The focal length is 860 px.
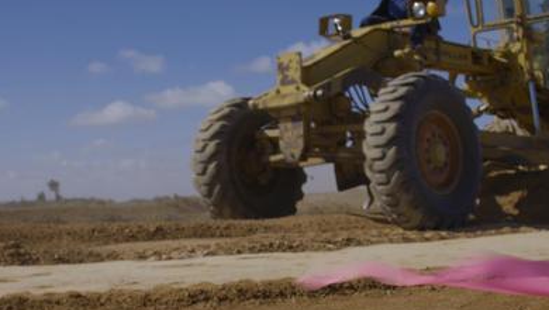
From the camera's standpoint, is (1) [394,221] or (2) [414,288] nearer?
(2) [414,288]

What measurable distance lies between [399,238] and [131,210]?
43.6 feet

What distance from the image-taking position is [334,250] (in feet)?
24.2

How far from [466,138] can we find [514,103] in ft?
9.99

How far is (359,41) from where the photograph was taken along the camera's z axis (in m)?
9.98

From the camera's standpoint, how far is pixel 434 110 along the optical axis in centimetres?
913

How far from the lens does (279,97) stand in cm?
948

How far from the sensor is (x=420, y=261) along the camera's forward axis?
6402 millimetres

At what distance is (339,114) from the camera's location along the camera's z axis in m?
9.99

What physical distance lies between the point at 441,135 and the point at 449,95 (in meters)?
0.45

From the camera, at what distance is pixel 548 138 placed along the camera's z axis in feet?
37.2

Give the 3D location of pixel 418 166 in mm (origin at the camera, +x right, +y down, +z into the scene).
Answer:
(1455, 121, 8646)

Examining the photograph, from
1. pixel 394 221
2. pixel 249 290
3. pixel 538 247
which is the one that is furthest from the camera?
pixel 394 221

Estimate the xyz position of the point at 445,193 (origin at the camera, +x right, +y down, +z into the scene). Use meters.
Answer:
(1.82, 0.41, 9.11)

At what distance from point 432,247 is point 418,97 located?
1.99 metres

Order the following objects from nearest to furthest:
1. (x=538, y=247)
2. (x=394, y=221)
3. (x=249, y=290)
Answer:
(x=249, y=290) → (x=538, y=247) → (x=394, y=221)

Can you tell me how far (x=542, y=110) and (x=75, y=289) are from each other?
29.2ft

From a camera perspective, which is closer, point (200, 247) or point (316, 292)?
point (316, 292)

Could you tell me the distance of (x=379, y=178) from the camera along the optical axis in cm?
848

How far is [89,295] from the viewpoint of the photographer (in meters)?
5.18

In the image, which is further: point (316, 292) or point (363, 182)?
point (363, 182)

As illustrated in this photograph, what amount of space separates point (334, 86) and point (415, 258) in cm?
329

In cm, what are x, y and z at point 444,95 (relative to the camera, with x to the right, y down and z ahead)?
(183, -64, 923)
